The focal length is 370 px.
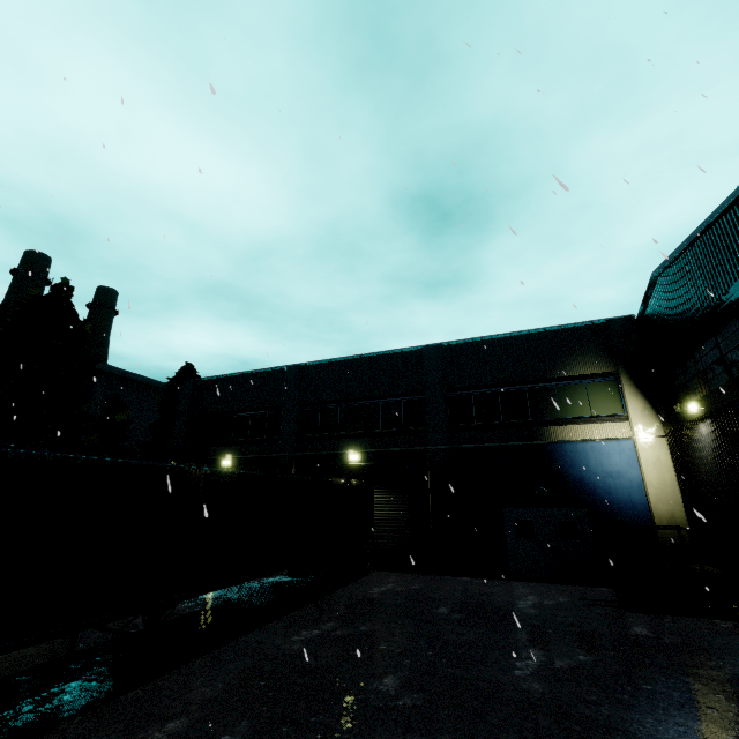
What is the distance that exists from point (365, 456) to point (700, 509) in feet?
41.2

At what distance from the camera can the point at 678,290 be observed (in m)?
11.8

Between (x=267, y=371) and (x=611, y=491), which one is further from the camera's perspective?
(x=267, y=371)

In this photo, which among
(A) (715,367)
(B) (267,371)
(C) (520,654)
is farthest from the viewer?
(B) (267,371)

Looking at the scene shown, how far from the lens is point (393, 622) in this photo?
9320 millimetres

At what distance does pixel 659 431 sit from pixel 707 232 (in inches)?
291

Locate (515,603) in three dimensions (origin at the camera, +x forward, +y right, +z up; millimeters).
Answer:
(11062, 4373, -7000)

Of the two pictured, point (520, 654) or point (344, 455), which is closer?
point (520, 654)

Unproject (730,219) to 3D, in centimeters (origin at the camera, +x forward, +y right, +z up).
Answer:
(882, 861, 357)

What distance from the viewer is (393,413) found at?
60.0 ft

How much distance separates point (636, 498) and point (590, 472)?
1628 millimetres

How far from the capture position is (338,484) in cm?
1384

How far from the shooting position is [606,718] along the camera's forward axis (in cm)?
528

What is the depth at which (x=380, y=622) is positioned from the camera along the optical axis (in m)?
9.32

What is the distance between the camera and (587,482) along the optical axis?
14328 mm

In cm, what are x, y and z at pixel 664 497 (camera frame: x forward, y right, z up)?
(1316, 1050, -454)

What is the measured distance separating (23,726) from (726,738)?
9.45m

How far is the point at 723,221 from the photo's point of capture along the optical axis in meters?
9.09

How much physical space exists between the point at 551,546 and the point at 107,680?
13989mm

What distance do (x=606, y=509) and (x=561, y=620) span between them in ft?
19.6

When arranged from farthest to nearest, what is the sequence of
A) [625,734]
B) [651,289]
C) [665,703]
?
[651,289] → [665,703] → [625,734]

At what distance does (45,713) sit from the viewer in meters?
5.41

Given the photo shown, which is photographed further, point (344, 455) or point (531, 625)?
point (344, 455)
